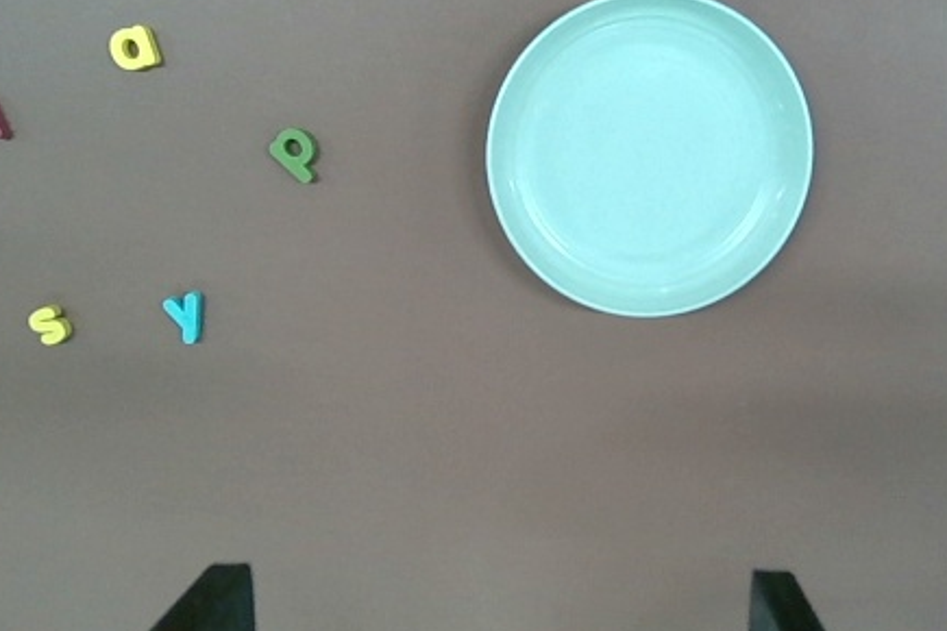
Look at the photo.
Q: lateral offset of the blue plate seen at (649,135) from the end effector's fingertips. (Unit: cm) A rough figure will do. right 7 centimeters
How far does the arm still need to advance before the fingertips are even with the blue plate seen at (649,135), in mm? around 379 millimeters
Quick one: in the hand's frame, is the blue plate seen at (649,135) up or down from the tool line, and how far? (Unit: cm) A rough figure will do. up 11 centimeters
